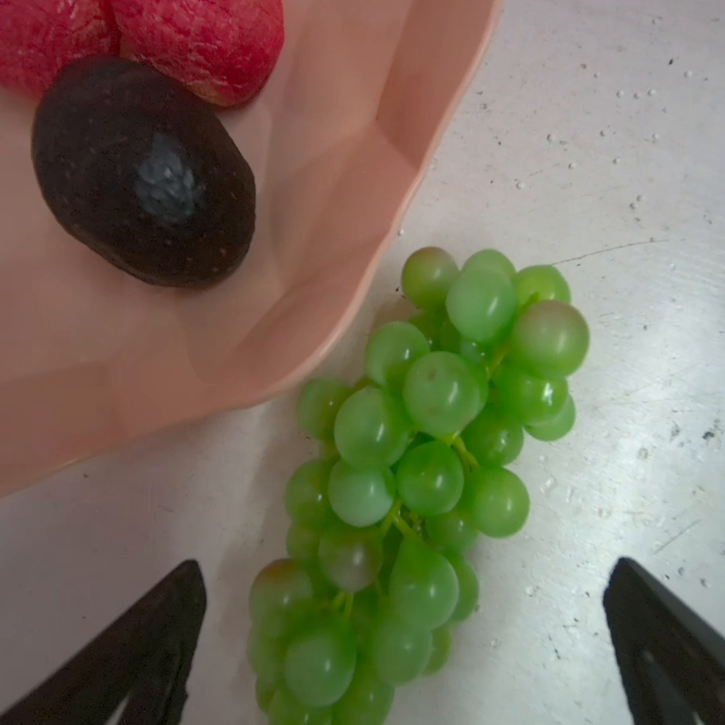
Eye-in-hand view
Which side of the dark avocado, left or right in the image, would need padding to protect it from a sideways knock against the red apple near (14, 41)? Left
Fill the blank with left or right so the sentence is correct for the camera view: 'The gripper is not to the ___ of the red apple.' Left
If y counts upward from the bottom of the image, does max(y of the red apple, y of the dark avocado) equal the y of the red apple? Yes
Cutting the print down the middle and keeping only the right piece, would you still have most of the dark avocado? No
